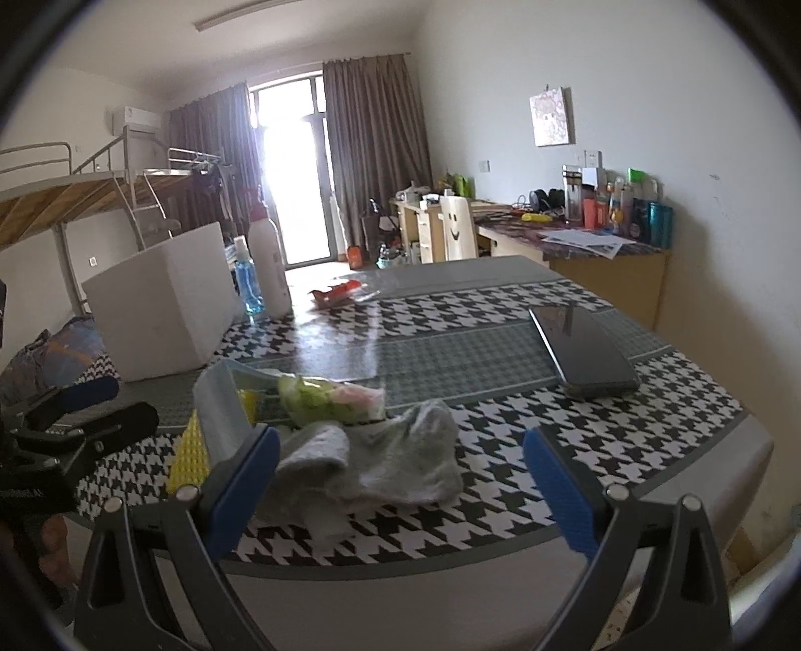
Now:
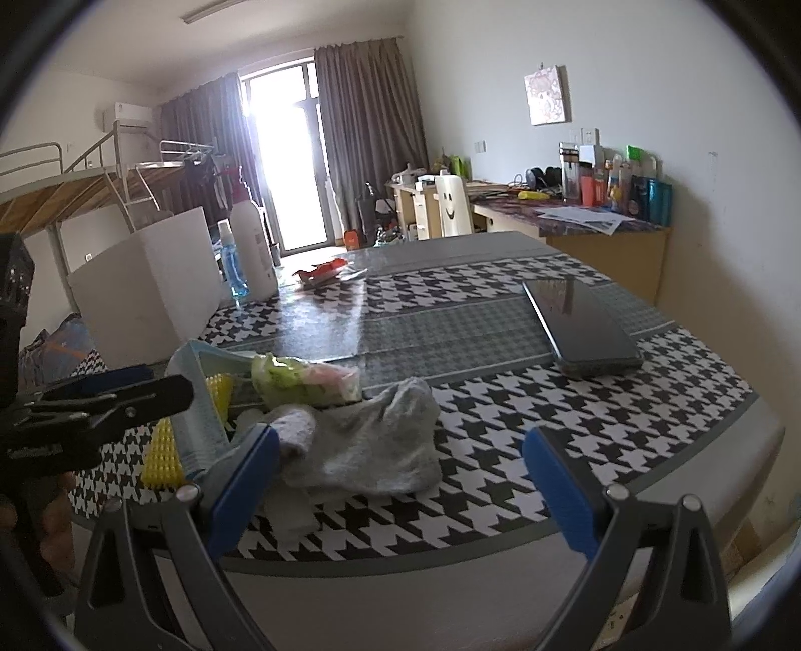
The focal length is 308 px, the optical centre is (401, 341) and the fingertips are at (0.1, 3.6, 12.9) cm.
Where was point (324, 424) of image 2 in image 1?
[353, 441]
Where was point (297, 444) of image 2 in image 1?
[339, 460]
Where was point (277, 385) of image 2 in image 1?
[307, 403]
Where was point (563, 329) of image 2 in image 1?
[567, 352]
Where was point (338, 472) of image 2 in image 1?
[373, 484]
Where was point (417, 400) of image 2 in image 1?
[440, 419]
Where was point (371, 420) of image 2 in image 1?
[398, 437]
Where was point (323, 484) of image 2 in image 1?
[361, 495]
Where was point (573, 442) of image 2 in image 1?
[576, 457]
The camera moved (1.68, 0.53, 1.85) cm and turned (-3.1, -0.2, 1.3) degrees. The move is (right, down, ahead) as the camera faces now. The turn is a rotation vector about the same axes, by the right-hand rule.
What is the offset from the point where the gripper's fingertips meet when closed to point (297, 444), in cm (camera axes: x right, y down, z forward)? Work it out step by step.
Same point in image 1: (339, 460)
Lens distortion: too large to triangulate
Estimated depth ≈ 12.4 cm
Right of the camera ≈ -4.5 cm
Down from the camera ≈ 4.5 cm
Offset = (right, down, depth) - fingertips = (-4.5, 4.5, 12.4) - (0.1, 3.6, 12.9) = (-4.6, 0.9, -0.5) cm
Between the fingers? maybe
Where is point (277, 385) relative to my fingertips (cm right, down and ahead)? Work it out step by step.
Same point in image 1: (307, 403)
Lens distortion: too large to triangulate
Estimated depth ≈ 18.6 cm
Right of the camera ≈ -8.0 cm
Down from the camera ≈ 2.8 cm
Offset = (right, down, depth) - fingertips = (-8.0, 2.8, 18.6) - (0.1, 3.6, 12.9) = (-8.1, -0.8, 5.7) cm
Between the fingers? no
